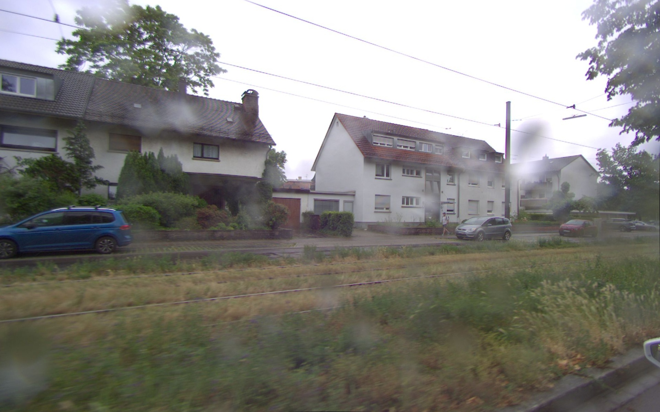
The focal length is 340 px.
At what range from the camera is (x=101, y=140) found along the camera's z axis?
1983 centimetres

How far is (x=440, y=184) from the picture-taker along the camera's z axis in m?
34.0

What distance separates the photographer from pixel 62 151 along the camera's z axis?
62.0ft

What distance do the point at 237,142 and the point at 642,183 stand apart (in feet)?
214

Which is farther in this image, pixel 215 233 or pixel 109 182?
pixel 109 182

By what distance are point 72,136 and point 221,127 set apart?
832cm

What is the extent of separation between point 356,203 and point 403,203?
4.80 metres

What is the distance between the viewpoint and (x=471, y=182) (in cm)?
3650

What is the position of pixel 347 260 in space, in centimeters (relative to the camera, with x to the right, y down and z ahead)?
(46, 158, 1073)

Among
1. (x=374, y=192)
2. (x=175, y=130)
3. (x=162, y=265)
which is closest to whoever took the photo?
(x=162, y=265)

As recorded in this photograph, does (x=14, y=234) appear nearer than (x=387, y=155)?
Yes

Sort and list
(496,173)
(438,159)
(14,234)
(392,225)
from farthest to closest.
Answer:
(496,173) → (438,159) → (392,225) → (14,234)

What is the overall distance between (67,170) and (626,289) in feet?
65.3

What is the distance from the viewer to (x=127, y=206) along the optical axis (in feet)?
53.8

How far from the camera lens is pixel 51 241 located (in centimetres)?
1172

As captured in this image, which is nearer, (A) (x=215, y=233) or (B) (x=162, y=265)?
(B) (x=162, y=265)

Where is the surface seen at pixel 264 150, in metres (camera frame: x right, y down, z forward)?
(-5.00, -4.08, 24.78)

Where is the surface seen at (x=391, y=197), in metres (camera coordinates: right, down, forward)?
(5.34, -0.93, 30.82)

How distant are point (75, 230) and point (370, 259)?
34.4 ft

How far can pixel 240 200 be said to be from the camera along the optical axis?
23.9m

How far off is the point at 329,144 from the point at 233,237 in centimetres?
1832

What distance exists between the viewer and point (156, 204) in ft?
58.7

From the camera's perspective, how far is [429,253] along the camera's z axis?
1262 cm
